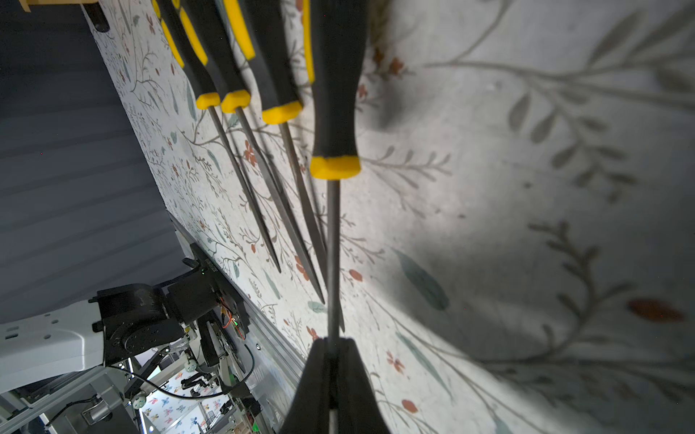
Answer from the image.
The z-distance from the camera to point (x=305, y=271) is 15.7 cm.
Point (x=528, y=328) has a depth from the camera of 6.7 cm.
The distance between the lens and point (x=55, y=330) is 27.4 cm.
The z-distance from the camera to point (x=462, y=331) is 8.4 cm.
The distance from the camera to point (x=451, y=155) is 6.5 cm.
